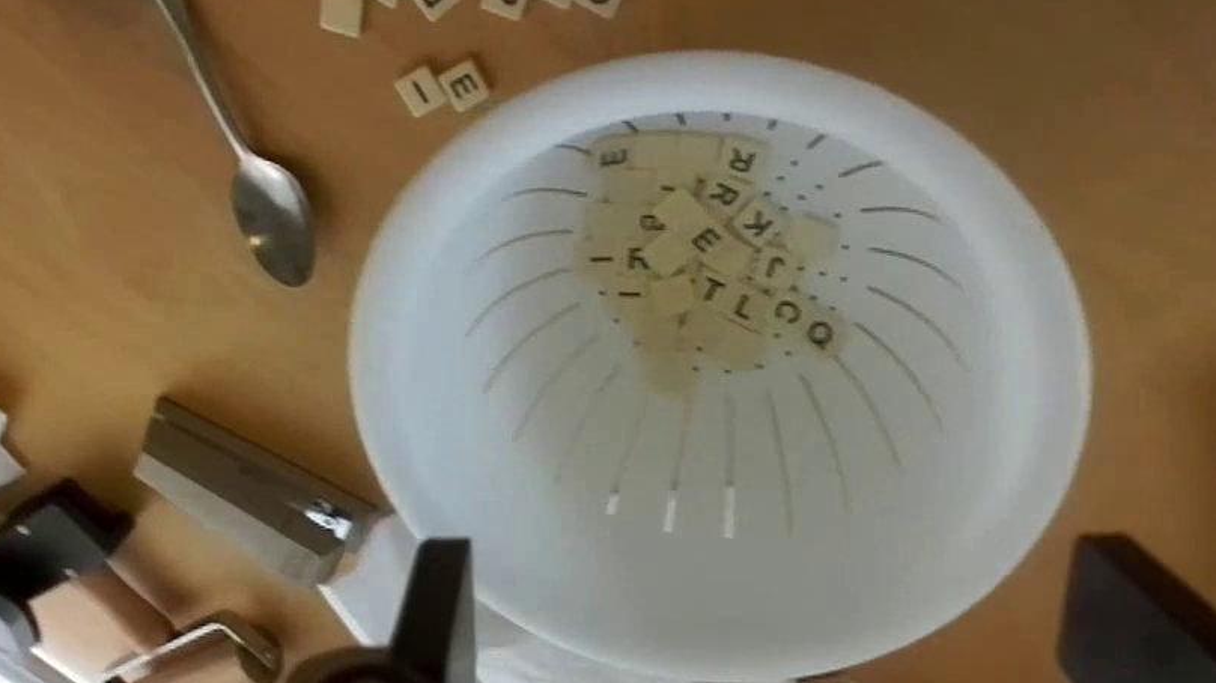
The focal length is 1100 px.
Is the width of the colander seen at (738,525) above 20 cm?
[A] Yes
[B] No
[A]
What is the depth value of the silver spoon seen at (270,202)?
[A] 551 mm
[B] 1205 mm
[A]
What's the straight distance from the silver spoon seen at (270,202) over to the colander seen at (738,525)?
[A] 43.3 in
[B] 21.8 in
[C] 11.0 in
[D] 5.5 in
[C]
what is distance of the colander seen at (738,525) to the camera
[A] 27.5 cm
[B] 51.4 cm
[B]
